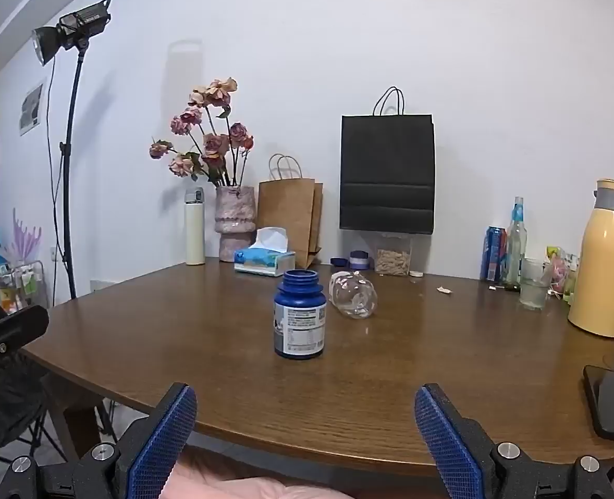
Where along the depth axis is the spot at pixel <259, 46>, counting from the camera? Use a full sentence.
Answer: The camera sees the spot at pixel <259, 46> at a depth of 38.9 inches.
Can you estimate how far the spot at pixel <490, 112> is from the spot at pixel <253, 267>? Use a full sentence.
Answer: The actual distance between the spot at pixel <253, 267> and the spot at pixel <490, 112> is close to 33.5 inches.
Estimate depth: the spot at pixel <499, 490>. Use a full sentence.
Answer: Along the camera's viewing axis, the spot at pixel <499, 490> is 1.9 inches out.
From where this photo was taken, how far away is the spot at pixel <252, 333>? Use a full sentence.
Answer: The photo places the spot at pixel <252, 333> at a depth of 17.3 inches.
